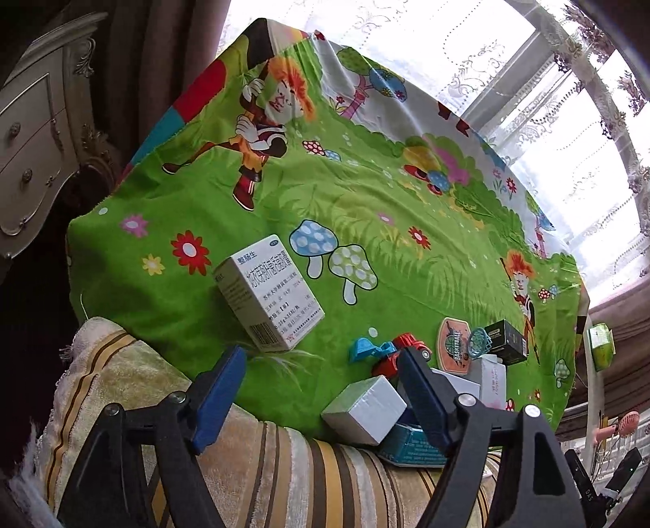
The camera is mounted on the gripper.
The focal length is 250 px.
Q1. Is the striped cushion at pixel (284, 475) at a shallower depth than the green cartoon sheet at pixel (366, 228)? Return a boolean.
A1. true

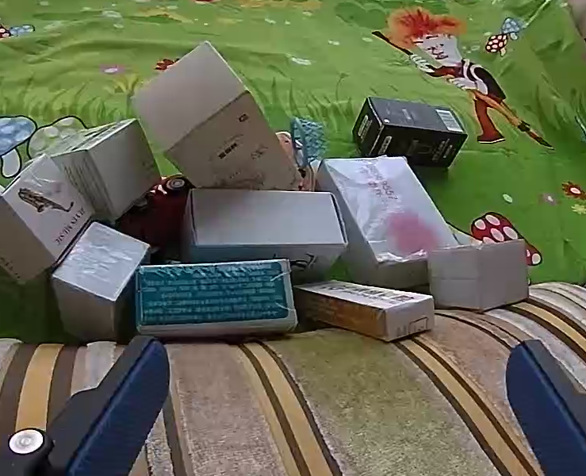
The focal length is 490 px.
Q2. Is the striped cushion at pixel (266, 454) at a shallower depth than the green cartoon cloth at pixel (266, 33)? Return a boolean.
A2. true

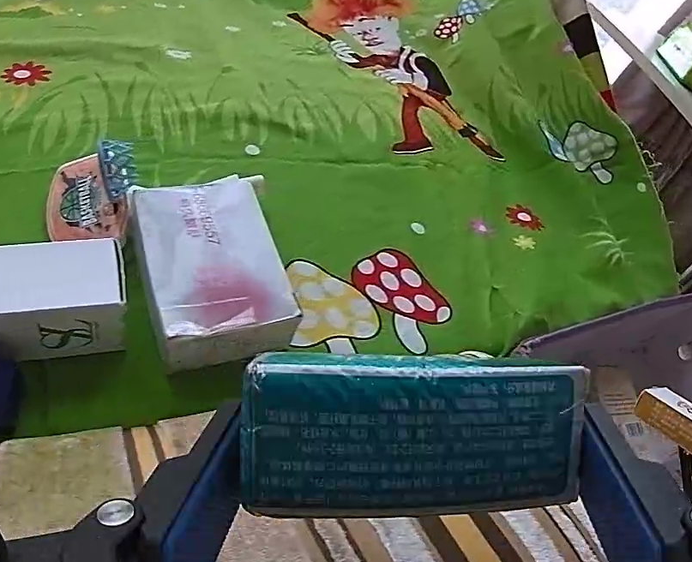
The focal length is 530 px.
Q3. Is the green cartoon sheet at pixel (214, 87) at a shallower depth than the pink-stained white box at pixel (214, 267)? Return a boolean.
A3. false

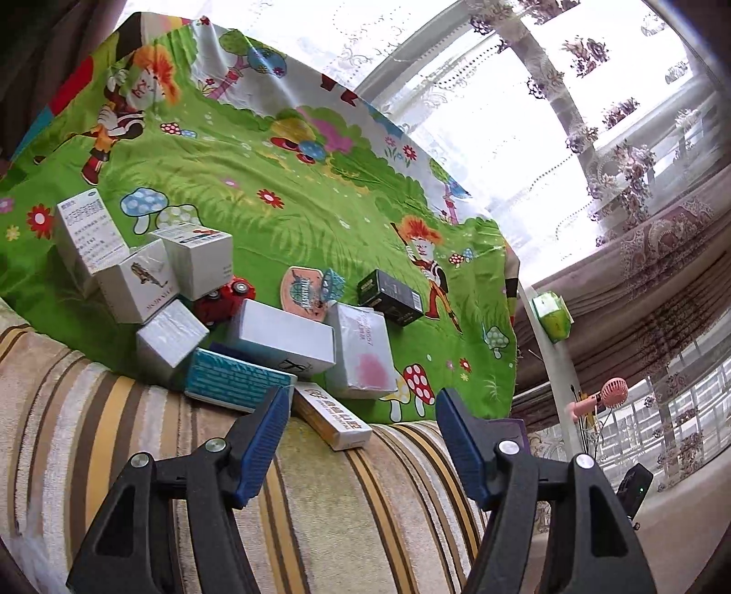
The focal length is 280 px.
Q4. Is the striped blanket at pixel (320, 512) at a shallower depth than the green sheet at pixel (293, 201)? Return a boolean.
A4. true

